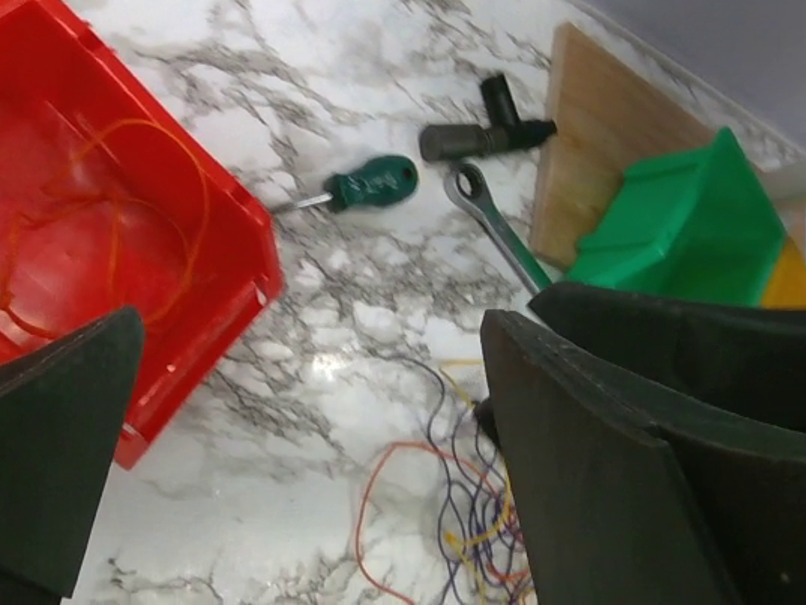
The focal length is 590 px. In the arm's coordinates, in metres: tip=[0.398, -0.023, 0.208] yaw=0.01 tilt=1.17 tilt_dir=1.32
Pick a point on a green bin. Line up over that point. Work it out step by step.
Green bin: pixel (655, 236)
Where the gripper would land: (160, 353)
Error right in the image ≈ 0.325 m
Error up in the image ≈ 0.087 m
Image right, in the arm's axes = (cos(yaw), sin(yaw)) = (cos(0.01), sin(0.01)) = (1.000, 0.010)
Image up, in the arm's axes = (-sin(yaw), cos(yaw)) = (-0.010, 1.000)
Move = error right × image right + error up × image up = 0.325 × (1.000, 0.010) + 0.087 × (-0.010, 1.000) = (0.324, 0.090) m
Goal = tip + move = (0.398, -0.023) + (0.324, 0.090) = (0.722, 0.067) m
Distance to move = √(0.324² + 0.090²) = 0.336 m
Lined up to begin with (within 0.02 m)? 0.336 ≥ 0.02, so no
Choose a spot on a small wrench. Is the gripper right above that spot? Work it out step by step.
Small wrench: pixel (464, 183)
Where the gripper would land: (160, 353)
Error right in the image ≈ 0.227 m
Error up in the image ≈ 0.134 m
Image right, in the arm's axes = (cos(yaw), sin(yaw)) = (cos(0.01), sin(0.01)) = (1.000, 0.010)
Image up, in the arm's axes = (-sin(yaw), cos(yaw)) = (-0.010, 1.000)
Move = error right × image right + error up × image up = 0.227 × (1.000, 0.010) + 0.134 × (-0.010, 1.000) = (0.226, 0.136) m
Goal = tip + move = (0.398, -0.023) + (0.226, 0.136) = (0.624, 0.113) m
Distance to move = √(0.226² + 0.136²) = 0.264 m
Lined up (within 0.02 m)? 0.264 ≥ 0.02, so no
